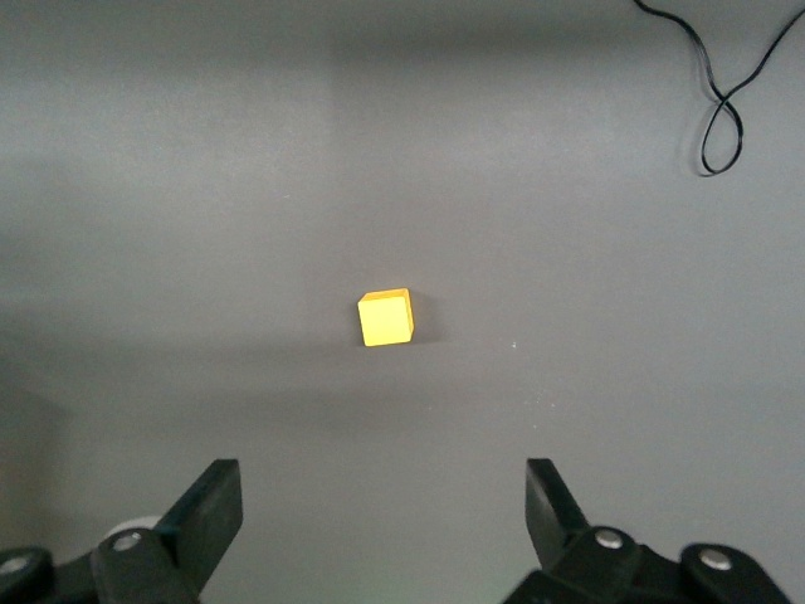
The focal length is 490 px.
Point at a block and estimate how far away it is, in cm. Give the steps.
Position in the image: (386, 315)
Endpoints: (361, 320), (412, 314)
Size in the image = sqrt((412 - 361)**2 + (320 - 314)**2) = 51 px
Real size ~ 5.5 cm
Distance = focal length * real size / size in the image = 490 * 5.5 / 51 = 52.8 cm
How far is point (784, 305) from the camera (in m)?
0.53
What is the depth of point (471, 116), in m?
0.52
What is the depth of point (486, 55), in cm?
50.4
